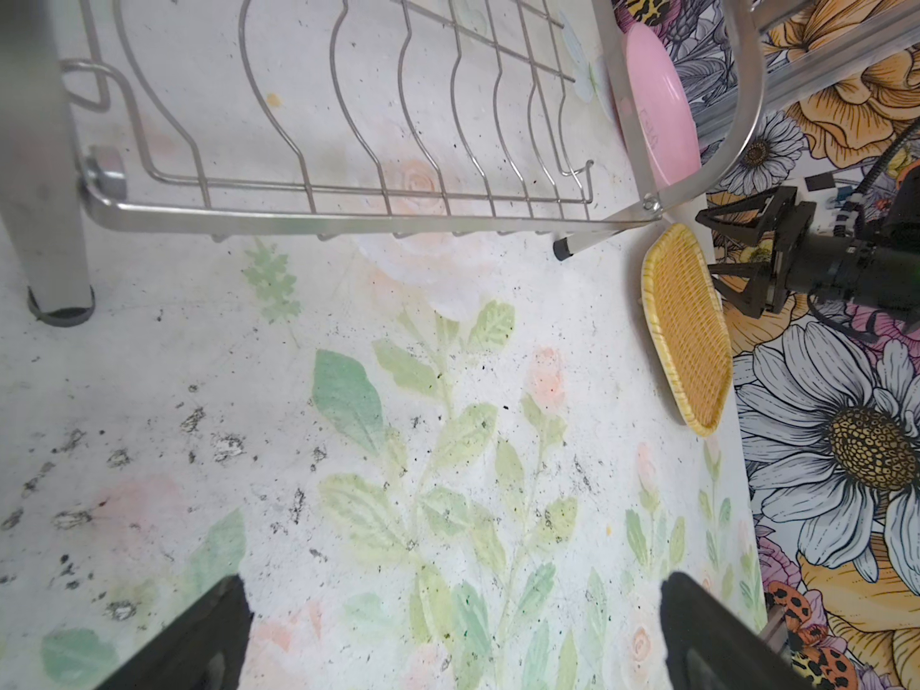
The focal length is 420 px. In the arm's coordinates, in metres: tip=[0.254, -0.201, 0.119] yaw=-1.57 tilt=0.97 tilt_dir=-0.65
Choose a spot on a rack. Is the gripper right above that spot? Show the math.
Rack: at (503, 183)
Going straight down, the gripper lands at: (279, 548)
Error right in the picture ~ 0.136 m
Error up in the picture ~ 0.221 m
Picture right, in the arm's axes = (cos(yaw), sin(yaw)) = (cos(-1.57), sin(-1.57)) = (0.001, -1.000)
Picture up, in the arm's axes = (-sin(yaw), cos(yaw)) = (1.000, 0.001)
Move = error right * picture right + error up * picture up = 0.136 * (0.001, -1.000) + 0.221 * (1.000, 0.001) = (0.221, -0.136) m
Goal = tip + move = (0.254, -0.201) + (0.221, -0.136) = (0.475, -0.337) m
Distance to move = sqrt(0.221**2 + (-0.136)**2) = 0.259 m
Lined up (within 0.02 m)? 0.259 >= 0.02, so no
